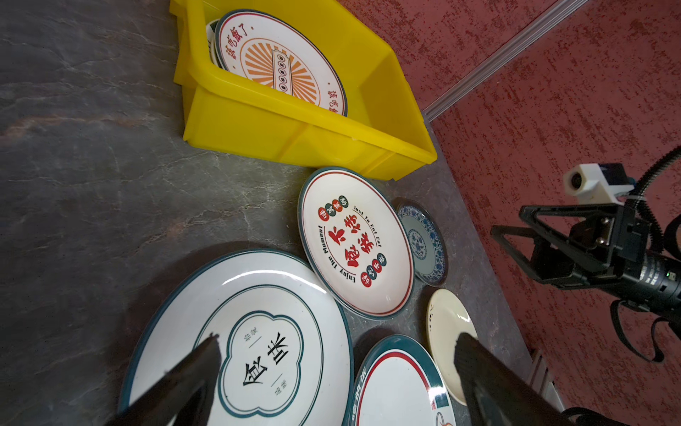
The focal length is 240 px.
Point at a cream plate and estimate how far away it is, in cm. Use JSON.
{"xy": [254, 298], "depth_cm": 21.8}
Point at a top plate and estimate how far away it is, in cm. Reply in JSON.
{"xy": [355, 244], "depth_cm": 33.0}
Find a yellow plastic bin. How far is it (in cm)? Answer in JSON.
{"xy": [244, 119], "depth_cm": 21.6}
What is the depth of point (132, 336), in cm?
16.3
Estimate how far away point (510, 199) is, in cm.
69.2
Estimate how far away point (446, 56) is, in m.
0.65
